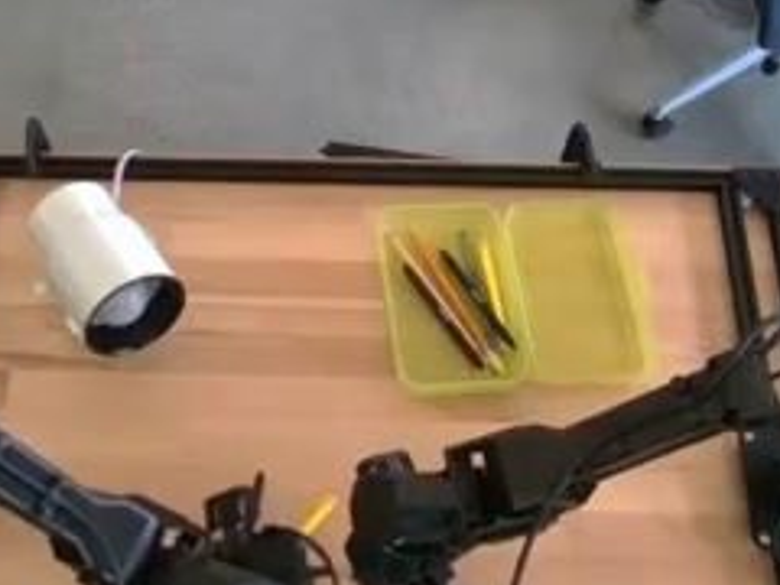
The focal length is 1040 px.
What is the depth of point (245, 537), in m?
0.968
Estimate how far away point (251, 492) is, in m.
0.960
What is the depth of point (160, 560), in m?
0.847
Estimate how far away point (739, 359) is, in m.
0.698
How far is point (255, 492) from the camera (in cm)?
96.0
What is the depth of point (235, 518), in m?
0.954
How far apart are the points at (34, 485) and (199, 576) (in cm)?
15.5
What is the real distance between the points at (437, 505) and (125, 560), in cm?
24.5
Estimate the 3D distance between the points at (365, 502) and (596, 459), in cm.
18.9
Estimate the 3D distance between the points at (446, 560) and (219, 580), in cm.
21.3
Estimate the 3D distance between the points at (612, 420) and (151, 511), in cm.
36.1
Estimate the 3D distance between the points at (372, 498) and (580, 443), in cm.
17.0
